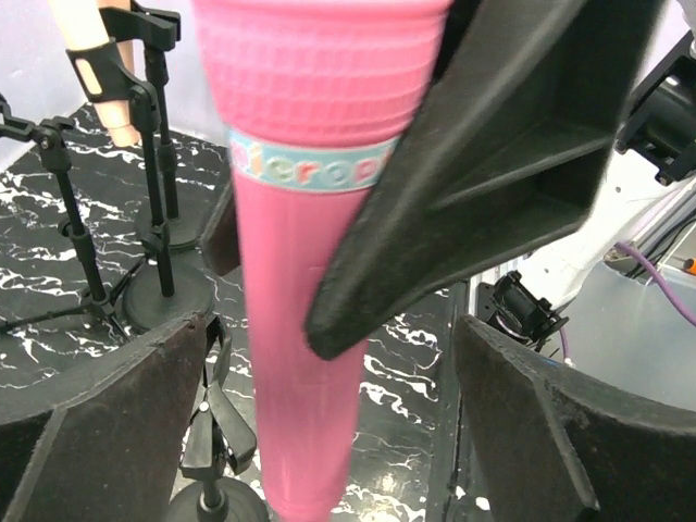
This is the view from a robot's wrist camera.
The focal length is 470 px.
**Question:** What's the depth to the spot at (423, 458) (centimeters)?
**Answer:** 55.0

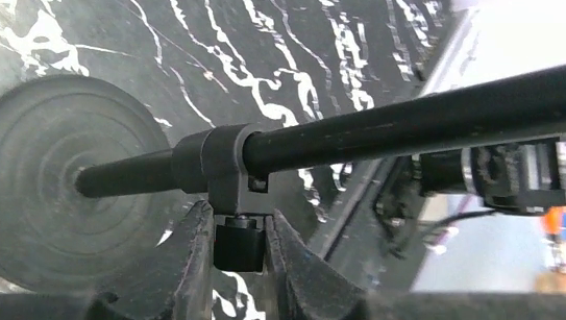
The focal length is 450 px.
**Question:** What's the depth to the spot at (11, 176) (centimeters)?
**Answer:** 21.2

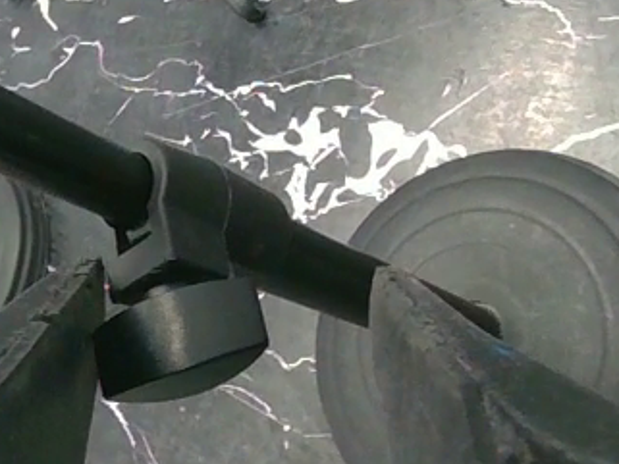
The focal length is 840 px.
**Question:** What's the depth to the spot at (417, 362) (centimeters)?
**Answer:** 11.5

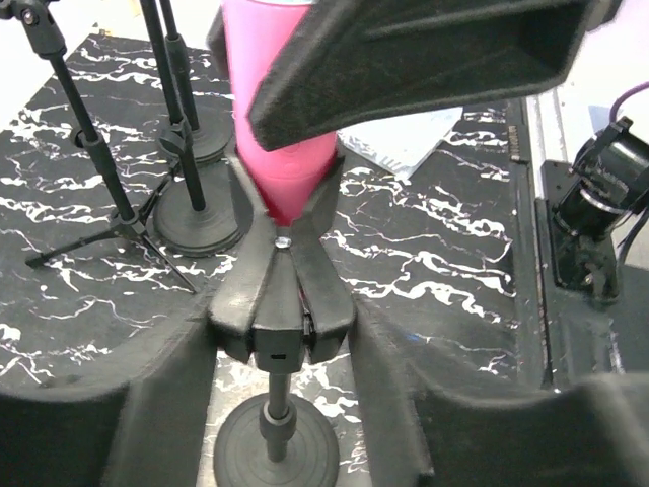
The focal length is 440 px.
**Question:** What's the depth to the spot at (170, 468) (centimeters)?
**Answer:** 8.5

